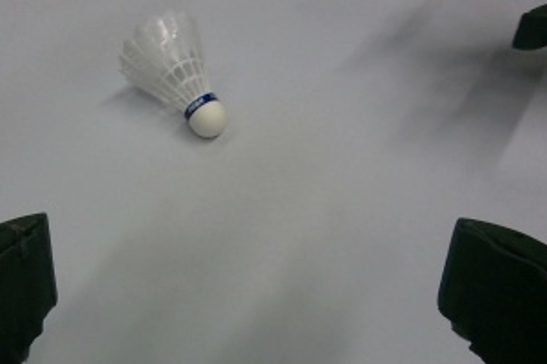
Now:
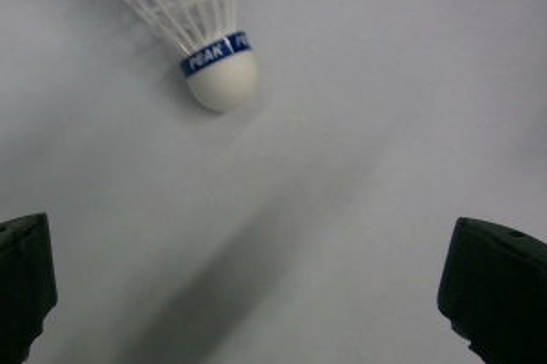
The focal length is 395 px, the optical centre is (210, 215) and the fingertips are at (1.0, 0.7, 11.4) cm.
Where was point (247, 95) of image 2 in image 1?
[223, 126]
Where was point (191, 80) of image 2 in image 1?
[190, 119]
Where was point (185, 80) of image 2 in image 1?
[187, 121]
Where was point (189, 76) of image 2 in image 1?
[189, 117]
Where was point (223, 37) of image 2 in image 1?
[203, 94]
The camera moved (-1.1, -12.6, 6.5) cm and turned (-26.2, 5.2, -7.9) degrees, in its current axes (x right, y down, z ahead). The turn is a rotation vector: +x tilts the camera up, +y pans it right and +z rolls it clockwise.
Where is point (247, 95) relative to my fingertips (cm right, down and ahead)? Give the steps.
Same point in image 1: (223, 126)
Lens distortion: small
With the camera's turn undone = (223, 126) rotated by (26.2, -5.2, 7.9) degrees = (215, -102)
Disparity in y = -102 − 95 = -197 px
Pixels from centre = -102 − 215 = -317 px
Depth = (focal length × move down − pixels from centre × move ahead) / disparity = (395 × (-12.6) − (-317) × 6.5) / (-197) = (-4977 − (-2060.5)) / (-197) = -2916.5 / (-197) = 14.8 cm
Right of the camera = (x − centre x) × depth / focal length = (247 − 210) × 14.8 / 395 = 1.4 cm
Down from the camera = (y − centre y) × depth / focal length = (95 − 215) × 14.8 / 395 = -4.5 cm
Offset = (right, down, depth) − fingertips = (1.4, -4.5, 14.8) − (1.0, 0.7, 11.4) = (0.4, -5.2, 3.4) cm
Is that point where the fingertips would close? no
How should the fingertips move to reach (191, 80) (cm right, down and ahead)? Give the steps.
Same point in image 1: (190, 119)
Lens distortion: small
With the camera's turn undone = (190, 119) rotated by (26.2, -5.2, 7.9) degrees = (175, -122)
Disparity in y = -122 − 80 = -202 px
Pixels from centre = -122 − 215 = -337 px
Depth = (focal length × move down − pixels from centre × move ahead) / disparity = (395 × (-12.6) − (-337) × 6.5) / (-202) = (-4977 − (-2190.5)) / (-202) = -2786.5 / (-202) = 13.8 cm
Right of the camera = (x − centre x) × depth / focal length = (191 − 210) × 13.8 / 395 = -0.7 cm
Down from the camera = (y − centre y) × depth / focal length = (80 − 215) × 13.8 / 395 = -4.7 cm
Offset = (right, down, depth) − fingertips = (-0.7, -4.7, 13.8) − (1.0, 0.7, 11.4) = (-1.7, -5.4, 2.4) cm
Is that point where the fingertips would close? no
